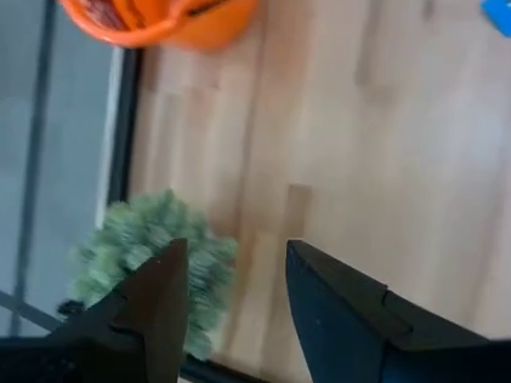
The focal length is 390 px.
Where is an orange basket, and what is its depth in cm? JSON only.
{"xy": [141, 7], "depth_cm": 39.5}
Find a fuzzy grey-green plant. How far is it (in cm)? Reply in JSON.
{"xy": [157, 219], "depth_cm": 33.4}
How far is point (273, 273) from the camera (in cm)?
38.8
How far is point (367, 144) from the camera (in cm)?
34.7
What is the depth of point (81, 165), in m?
1.582
